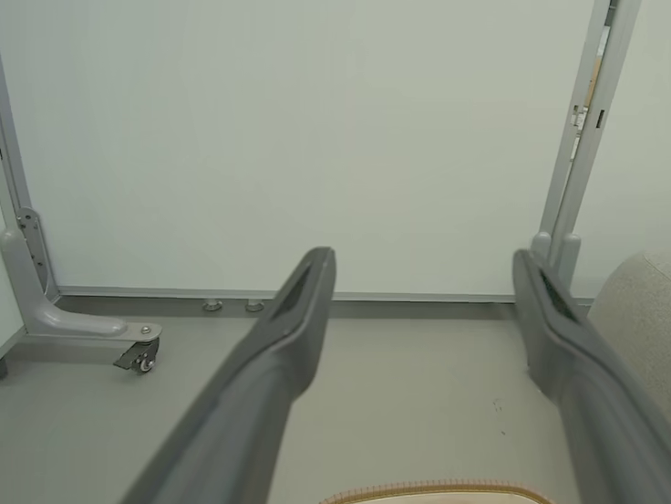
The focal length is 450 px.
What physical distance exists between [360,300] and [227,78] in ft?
1.826

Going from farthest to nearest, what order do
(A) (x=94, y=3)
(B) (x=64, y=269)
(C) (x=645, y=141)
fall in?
(B) (x=64, y=269), (C) (x=645, y=141), (A) (x=94, y=3)

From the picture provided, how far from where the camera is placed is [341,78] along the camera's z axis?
76.1 centimetres

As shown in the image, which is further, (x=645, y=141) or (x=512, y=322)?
(x=512, y=322)

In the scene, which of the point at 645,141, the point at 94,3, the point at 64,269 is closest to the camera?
the point at 94,3

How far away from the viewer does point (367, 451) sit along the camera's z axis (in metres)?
0.704

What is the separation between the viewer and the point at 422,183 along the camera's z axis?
2.766 ft

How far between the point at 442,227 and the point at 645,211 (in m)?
0.444

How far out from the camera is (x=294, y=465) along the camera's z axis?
2.254ft

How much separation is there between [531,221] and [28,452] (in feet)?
3.051

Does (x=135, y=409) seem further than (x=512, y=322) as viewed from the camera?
No

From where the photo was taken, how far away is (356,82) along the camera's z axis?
2.505 feet

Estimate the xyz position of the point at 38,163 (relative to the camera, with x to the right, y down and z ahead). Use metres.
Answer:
(-0.502, -0.151, 0.835)

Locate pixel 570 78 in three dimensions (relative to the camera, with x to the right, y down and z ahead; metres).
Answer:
(0.425, -0.318, 0.749)

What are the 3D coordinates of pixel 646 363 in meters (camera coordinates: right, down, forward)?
(0.409, 0.150, 0.535)

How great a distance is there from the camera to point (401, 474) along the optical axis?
0.666 m

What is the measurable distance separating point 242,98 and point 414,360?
1.895ft

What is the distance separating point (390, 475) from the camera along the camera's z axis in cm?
66.7

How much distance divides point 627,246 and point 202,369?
0.905m

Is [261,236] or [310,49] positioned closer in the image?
[310,49]

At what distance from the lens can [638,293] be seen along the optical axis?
0.581 metres

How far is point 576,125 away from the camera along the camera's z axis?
789 millimetres

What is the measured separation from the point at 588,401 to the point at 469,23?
2.587 ft
